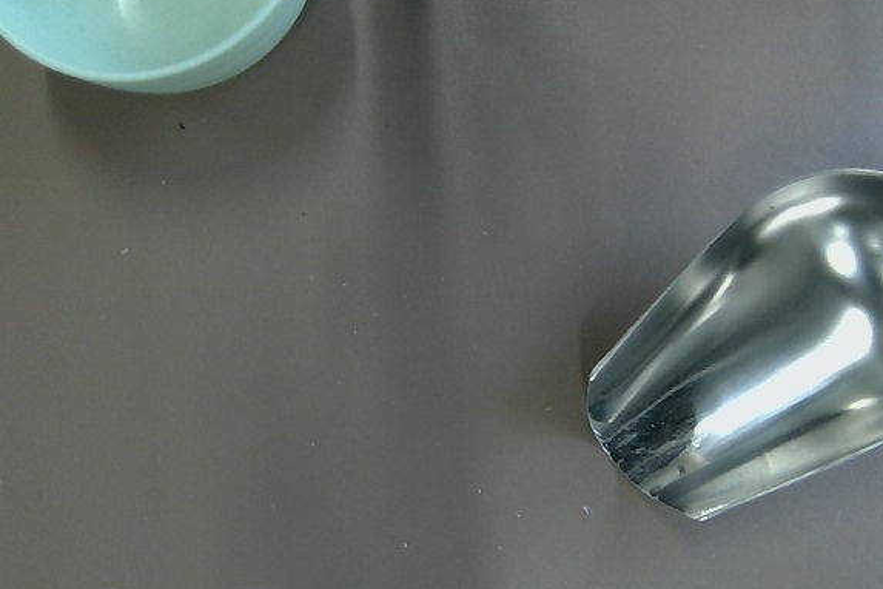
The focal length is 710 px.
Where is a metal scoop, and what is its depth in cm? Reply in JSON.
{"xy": [795, 338], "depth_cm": 27.1}
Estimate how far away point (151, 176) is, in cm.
30.6
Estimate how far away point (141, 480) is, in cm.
29.8
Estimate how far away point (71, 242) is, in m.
0.305
